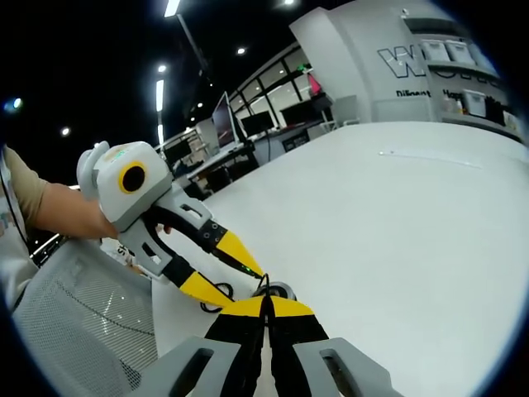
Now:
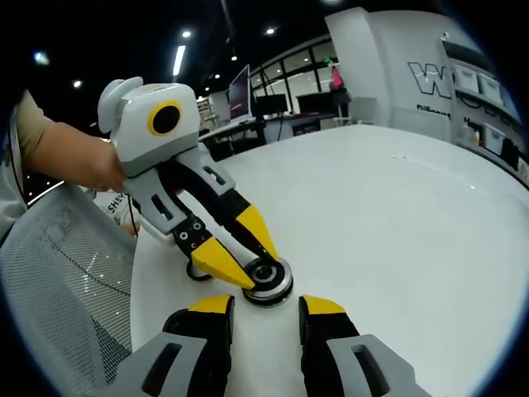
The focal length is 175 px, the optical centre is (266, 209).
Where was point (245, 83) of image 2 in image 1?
[226, 110]
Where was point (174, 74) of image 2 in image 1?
[158, 110]
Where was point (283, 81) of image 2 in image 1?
[263, 98]
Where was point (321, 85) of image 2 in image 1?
[301, 94]
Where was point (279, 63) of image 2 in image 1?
[256, 80]
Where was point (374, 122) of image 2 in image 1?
[359, 120]
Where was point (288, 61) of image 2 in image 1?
[264, 77]
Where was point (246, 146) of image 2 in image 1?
[241, 172]
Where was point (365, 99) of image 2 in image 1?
[346, 99]
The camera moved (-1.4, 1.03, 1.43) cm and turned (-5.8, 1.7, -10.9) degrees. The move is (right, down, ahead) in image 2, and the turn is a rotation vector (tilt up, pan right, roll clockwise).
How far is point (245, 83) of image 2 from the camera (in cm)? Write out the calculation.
Match in image 1: (226, 110)
Lens distortion: too large to triangulate
Estimated depth ≈ 52.3 cm
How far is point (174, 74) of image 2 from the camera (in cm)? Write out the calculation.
Match in image 1: (158, 110)
Lens distortion: too large to triangulate
Estimated depth ≈ 206.1 cm
